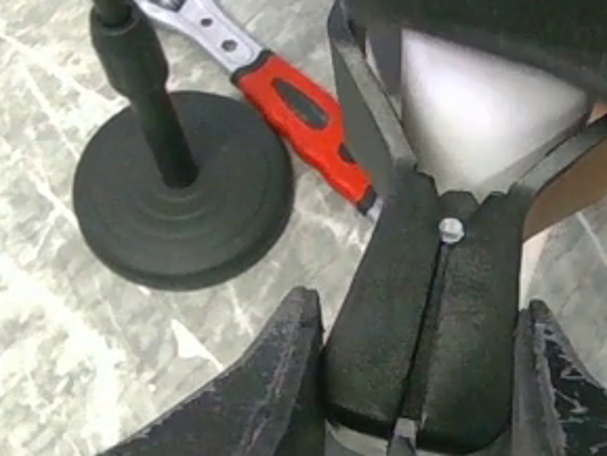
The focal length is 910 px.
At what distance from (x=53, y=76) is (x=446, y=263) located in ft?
1.421

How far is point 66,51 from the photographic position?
53.4 centimetres

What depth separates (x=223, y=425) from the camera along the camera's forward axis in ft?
0.307

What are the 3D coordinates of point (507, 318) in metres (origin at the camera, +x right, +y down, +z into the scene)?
(0.029, 0.013, 0.128)

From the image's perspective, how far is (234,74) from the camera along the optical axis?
50.6cm

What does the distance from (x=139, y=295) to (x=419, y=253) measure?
354 millimetres

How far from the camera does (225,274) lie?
46.9 centimetres

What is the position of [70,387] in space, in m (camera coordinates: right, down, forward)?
(-0.107, 0.075, 0.455)

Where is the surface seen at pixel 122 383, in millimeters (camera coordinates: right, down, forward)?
(-83, 74, 454)

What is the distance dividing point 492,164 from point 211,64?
40.0 centimetres

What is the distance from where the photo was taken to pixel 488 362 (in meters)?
0.125

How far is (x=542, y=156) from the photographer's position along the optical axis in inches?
5.46

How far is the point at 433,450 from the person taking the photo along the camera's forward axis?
0.123 m

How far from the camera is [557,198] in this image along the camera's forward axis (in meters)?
0.142

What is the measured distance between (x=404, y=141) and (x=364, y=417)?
4.5cm

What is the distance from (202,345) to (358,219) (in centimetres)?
10.1

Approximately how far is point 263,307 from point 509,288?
0.340m

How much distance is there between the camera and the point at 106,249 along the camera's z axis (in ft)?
1.544
